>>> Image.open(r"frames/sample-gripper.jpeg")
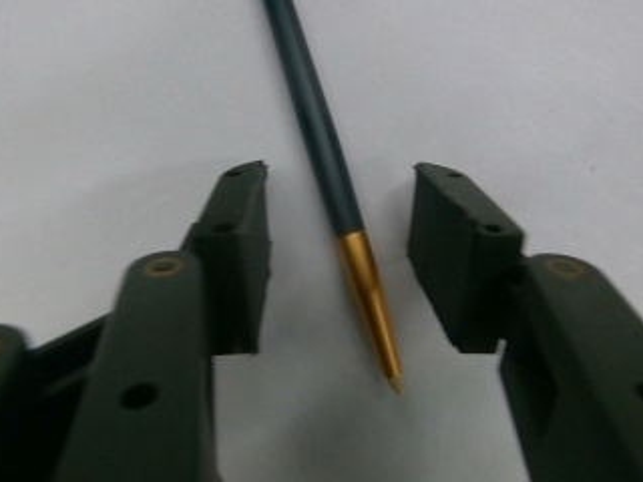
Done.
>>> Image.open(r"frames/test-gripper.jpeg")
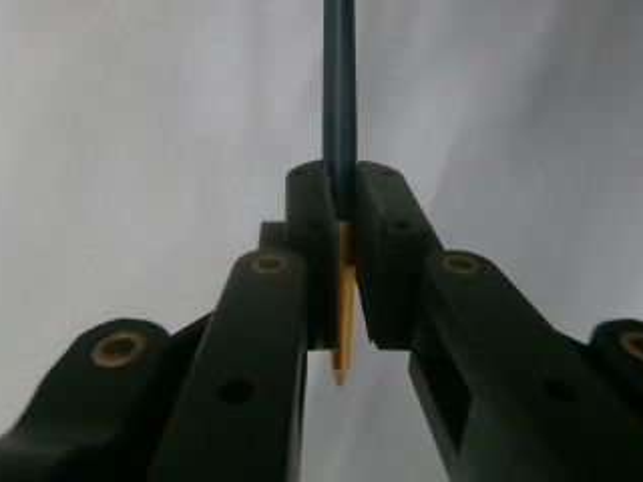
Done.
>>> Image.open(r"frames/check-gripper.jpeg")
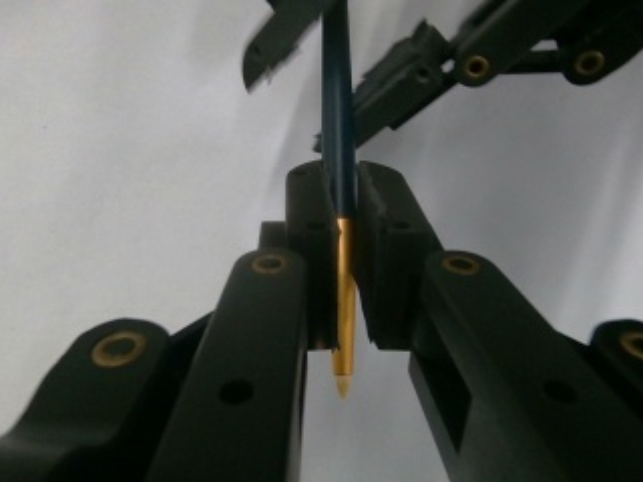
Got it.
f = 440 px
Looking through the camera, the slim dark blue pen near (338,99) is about 9.7 cm away.
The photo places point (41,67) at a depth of 15.4 cm.
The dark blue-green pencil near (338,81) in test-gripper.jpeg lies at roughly 9.4 cm from the camera.
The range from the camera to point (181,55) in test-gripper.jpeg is 16.3 cm.
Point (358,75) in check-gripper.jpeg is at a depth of 16.9 cm.
